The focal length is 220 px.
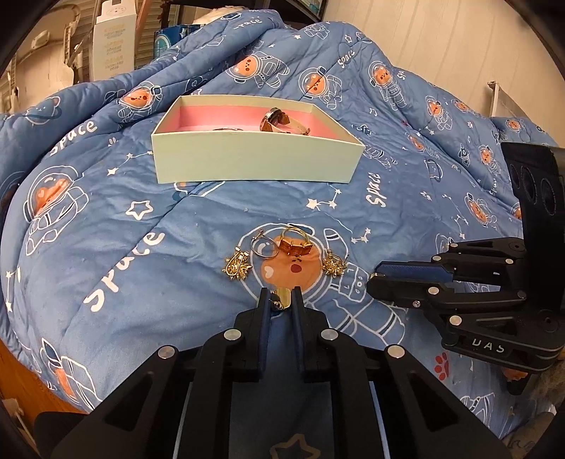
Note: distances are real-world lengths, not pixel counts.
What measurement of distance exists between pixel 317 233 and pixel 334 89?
0.372 metres

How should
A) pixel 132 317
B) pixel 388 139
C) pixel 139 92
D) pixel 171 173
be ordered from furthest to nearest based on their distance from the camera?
pixel 388 139 → pixel 139 92 → pixel 171 173 → pixel 132 317

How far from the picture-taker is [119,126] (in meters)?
0.211

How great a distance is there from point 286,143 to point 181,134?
88 millimetres

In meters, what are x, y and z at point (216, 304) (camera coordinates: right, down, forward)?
(-0.035, 0.036, 0.110)

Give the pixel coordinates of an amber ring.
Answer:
[294,243]

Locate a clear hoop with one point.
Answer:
(263, 245)

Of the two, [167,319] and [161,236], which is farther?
[161,236]

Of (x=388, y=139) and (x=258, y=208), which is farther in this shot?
(x=388, y=139)

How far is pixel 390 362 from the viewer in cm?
5.9

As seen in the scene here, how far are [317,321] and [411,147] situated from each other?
0.493m

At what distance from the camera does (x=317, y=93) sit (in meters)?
0.360

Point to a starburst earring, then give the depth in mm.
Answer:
(236,268), 128 mm

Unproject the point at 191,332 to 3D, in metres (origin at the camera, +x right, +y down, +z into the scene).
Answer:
(-0.046, 0.047, 0.095)

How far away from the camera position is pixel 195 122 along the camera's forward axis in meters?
0.259

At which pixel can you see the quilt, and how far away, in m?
(106, 226), 0.120 m

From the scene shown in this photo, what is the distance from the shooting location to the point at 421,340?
11.1 centimetres

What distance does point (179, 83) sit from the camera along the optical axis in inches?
9.96

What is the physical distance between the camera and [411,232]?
19.4 cm

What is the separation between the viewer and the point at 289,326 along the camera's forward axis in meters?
0.109

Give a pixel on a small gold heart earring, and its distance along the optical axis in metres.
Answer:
(283, 300), 0.120 metres

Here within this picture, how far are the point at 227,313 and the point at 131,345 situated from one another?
0.183 feet
